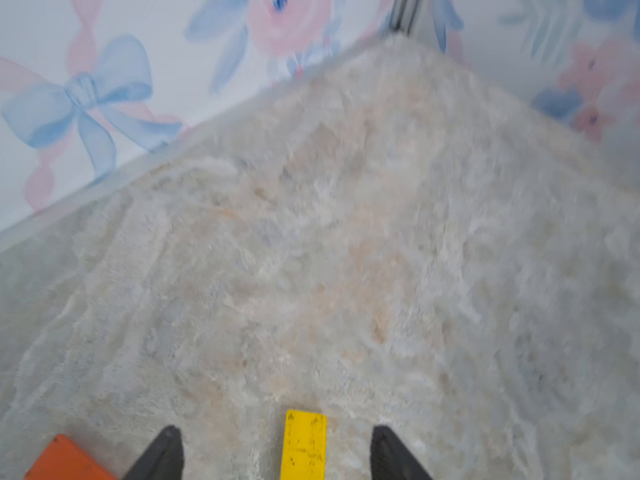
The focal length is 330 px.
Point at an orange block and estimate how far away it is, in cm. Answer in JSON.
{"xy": [67, 479], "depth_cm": 21.8}
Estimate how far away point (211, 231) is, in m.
0.33
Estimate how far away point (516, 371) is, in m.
0.27
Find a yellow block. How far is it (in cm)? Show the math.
Pixel: (301, 473)
Edges: (280, 475), (324, 478)
Span in the image = sqrt((324 - 280)^2 + (478 - 475)^2) = 44 px
Real span: about 2.9 cm
Depth = focal length * real span / span in the image = 330 * 2.9 / 44 = 21.8 cm
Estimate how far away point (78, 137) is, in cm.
34.3
